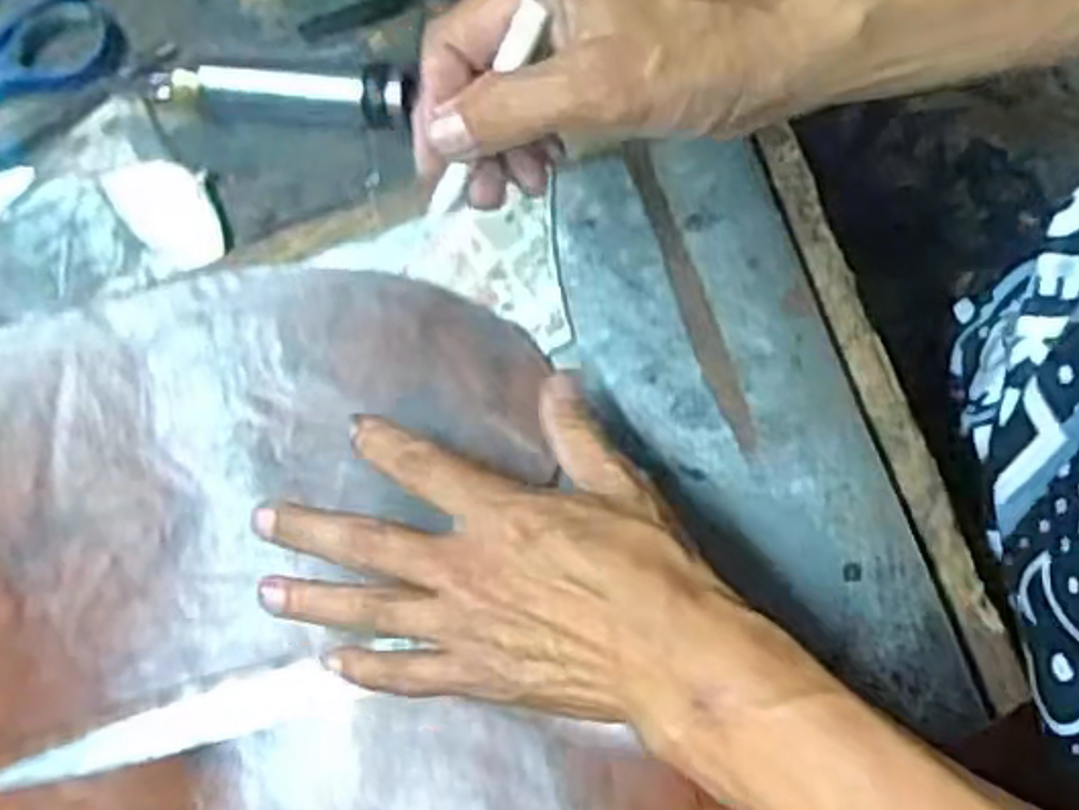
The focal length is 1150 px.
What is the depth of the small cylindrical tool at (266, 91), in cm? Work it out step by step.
Opposite edges: (152, 73), (414, 102)
Real size across the view: about 11.8 cm
Size in the image = sqrt((414 - 152)^2 + (102 - 73)^2) = 264 px
Distance from the camera = focal length * real size / size in the image = 1150 * 11.8 / 264 = 51.4 cm
